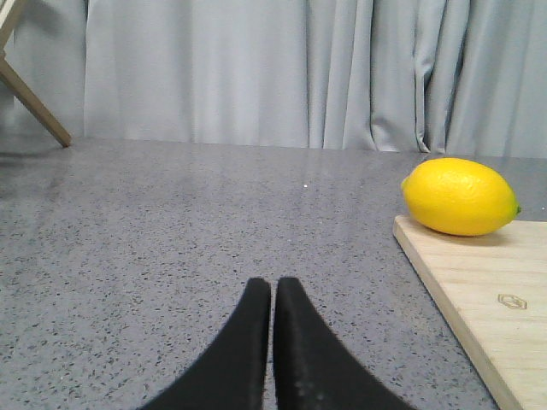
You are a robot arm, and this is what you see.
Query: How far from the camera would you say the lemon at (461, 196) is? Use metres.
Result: 0.333m
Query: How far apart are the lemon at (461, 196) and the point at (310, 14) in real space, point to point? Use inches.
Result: 17.5in
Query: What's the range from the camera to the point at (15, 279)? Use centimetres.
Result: 30.4cm
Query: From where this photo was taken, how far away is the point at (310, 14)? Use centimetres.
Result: 66.6cm
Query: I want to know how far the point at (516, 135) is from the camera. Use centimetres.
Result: 74.2cm
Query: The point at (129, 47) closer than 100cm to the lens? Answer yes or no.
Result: Yes
